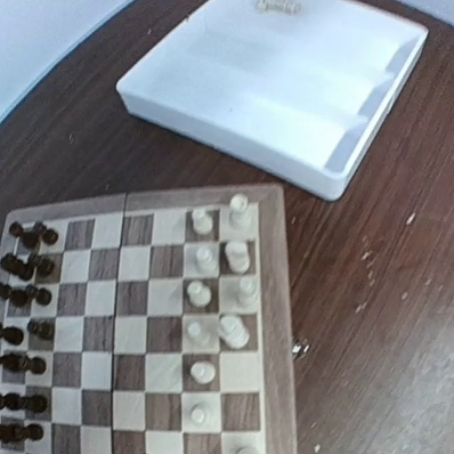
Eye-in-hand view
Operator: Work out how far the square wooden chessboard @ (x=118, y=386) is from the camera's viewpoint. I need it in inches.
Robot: The camera is 11.2 in from the square wooden chessboard @ (x=118, y=386).
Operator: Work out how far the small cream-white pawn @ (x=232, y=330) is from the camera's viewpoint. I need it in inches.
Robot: The camera is 11.2 in from the small cream-white pawn @ (x=232, y=330).
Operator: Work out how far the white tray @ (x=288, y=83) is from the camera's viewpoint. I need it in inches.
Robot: The camera is 15.6 in from the white tray @ (x=288, y=83).
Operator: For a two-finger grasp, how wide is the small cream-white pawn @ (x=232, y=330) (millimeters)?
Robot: Maybe 21 mm.
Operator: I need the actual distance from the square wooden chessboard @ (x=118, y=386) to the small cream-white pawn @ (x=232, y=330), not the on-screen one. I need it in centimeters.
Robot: Around 10.4 cm, point to point.
